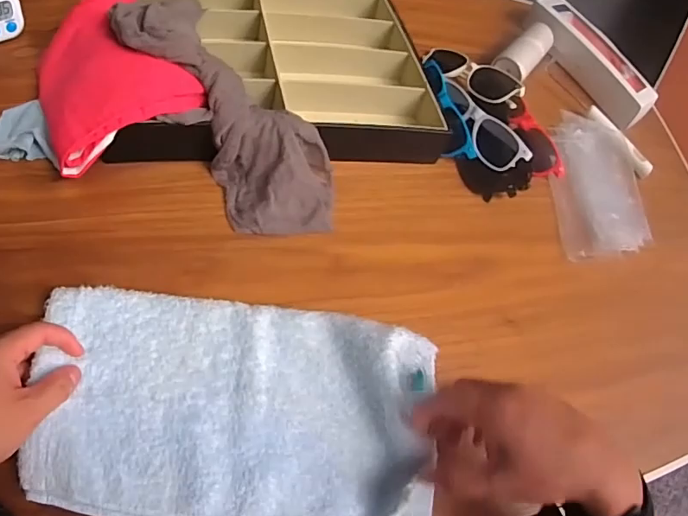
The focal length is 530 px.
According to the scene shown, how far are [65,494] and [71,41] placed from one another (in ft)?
1.36

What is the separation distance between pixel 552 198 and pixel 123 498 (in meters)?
0.52

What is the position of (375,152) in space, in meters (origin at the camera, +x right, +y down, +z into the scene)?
(0.038, -0.115, 0.590)

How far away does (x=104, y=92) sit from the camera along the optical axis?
408mm

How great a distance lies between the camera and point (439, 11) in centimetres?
64.8

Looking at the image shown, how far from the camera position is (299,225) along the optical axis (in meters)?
0.46

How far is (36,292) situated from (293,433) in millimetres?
228

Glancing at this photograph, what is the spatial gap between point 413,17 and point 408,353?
1.446ft

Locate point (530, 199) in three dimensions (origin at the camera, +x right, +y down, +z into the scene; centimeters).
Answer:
(21.0, -6.3, 56.2)

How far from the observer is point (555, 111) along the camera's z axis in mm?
662

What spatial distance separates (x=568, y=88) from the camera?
2.257 ft

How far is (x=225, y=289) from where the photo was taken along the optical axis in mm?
415

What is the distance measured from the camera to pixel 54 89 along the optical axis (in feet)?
1.39

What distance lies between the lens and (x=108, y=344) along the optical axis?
0.36 meters

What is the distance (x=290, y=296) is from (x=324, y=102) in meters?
0.21

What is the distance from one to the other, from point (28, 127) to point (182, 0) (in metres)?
0.20

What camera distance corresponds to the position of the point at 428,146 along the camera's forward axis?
1.947 feet

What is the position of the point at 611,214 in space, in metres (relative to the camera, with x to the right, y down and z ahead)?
(0.326, -0.050, 0.579)
